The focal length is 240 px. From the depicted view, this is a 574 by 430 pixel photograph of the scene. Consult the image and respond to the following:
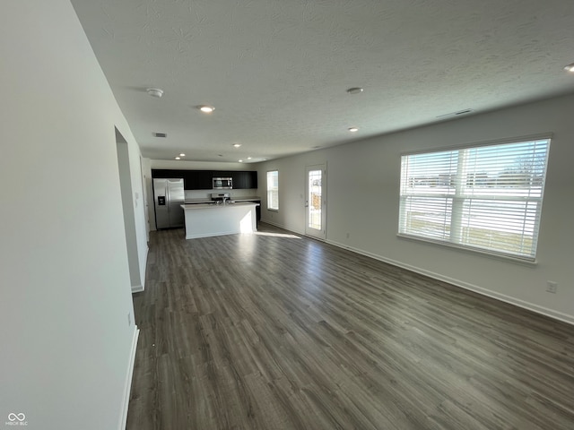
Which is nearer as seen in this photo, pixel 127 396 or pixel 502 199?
pixel 127 396

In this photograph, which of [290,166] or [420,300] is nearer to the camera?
[420,300]

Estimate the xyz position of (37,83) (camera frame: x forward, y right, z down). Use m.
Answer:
(0.75, -0.79, -0.42)

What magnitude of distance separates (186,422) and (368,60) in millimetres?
2774

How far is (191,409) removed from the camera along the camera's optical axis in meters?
1.63

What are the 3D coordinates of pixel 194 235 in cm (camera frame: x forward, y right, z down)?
(673, -264, 57)

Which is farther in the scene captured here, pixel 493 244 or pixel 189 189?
pixel 189 189

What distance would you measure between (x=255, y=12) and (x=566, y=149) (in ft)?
11.1

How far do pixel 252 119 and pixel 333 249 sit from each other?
137 inches

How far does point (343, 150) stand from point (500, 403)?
466cm

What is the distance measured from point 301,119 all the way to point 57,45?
2.58 metres

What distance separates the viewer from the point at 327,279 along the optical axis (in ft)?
12.5

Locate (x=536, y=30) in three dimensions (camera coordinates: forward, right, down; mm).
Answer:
(1413, 1488, -1098)

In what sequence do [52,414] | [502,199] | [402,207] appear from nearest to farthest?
[52,414]
[502,199]
[402,207]

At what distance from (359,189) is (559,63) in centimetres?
335

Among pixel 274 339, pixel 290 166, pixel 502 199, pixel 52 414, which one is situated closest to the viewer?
pixel 52 414

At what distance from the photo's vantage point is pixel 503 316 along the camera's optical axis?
107 inches

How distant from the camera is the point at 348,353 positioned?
2158 millimetres

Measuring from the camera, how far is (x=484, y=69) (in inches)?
73.6

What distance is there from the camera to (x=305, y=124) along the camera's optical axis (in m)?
3.43

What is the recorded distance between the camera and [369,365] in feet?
6.63

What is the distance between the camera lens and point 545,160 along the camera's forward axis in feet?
8.71

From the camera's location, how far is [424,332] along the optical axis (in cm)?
245
